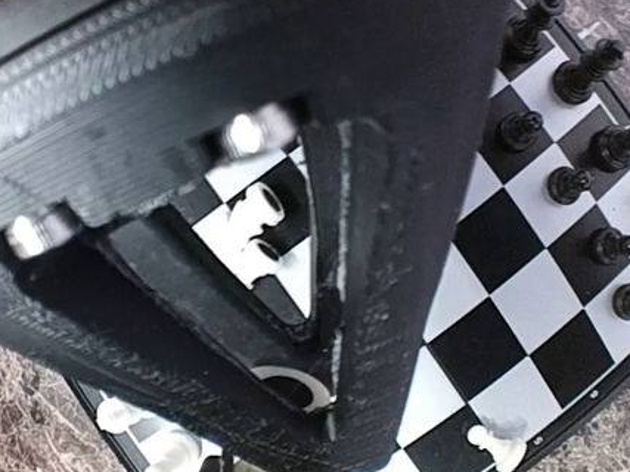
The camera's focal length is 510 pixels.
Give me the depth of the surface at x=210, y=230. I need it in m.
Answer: Roughly 0.203m
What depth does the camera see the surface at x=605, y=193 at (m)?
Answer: Roughly 0.196m
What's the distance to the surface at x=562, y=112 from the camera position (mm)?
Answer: Roughly 198mm
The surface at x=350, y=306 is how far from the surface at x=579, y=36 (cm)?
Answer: Roughly 23.0cm
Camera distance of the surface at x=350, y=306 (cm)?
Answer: Roughly 5.8cm
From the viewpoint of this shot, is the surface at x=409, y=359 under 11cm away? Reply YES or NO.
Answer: YES
